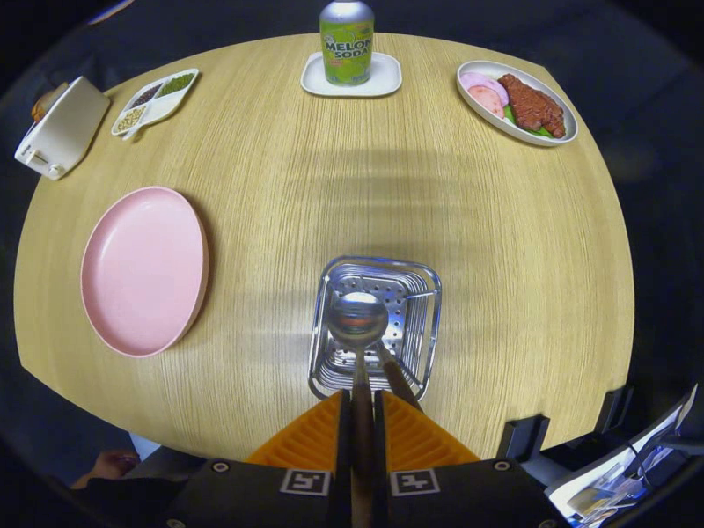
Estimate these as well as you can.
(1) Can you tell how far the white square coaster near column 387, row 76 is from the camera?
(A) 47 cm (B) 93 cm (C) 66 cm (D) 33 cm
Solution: (D) 33 cm
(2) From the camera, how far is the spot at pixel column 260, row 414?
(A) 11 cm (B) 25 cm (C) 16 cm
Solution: (B) 25 cm
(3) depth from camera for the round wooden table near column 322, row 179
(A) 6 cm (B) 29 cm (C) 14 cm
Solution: (B) 29 cm
